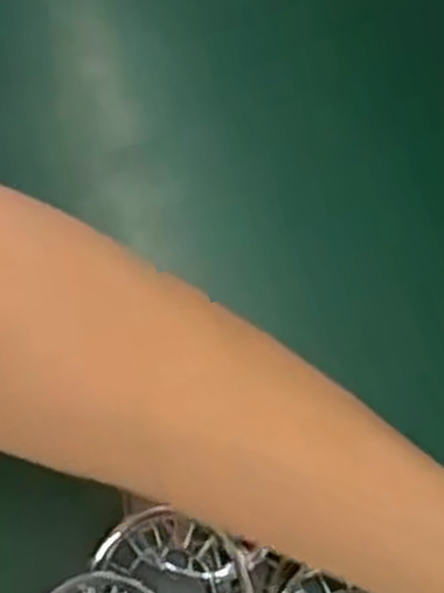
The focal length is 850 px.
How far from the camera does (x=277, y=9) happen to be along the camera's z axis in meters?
0.547

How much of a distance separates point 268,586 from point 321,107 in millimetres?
362

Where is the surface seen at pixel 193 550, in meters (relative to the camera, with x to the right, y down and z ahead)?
(-0.011, 0.090, 0.323)

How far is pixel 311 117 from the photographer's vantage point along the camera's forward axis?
60.0 centimetres

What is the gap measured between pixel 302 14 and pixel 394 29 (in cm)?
6.2

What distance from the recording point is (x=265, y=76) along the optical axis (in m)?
0.580

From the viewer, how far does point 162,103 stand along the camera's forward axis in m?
0.599

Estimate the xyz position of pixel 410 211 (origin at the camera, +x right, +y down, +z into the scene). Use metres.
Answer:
(0.136, -0.062, 0.616)

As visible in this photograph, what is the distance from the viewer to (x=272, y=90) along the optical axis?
1.924ft

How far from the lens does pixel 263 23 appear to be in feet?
1.814

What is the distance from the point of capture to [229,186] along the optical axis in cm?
62.8

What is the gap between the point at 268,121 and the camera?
1.967ft

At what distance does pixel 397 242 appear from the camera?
623 mm

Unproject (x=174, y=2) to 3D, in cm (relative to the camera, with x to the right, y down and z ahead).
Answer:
(-3.1, -19.4, 54.2)
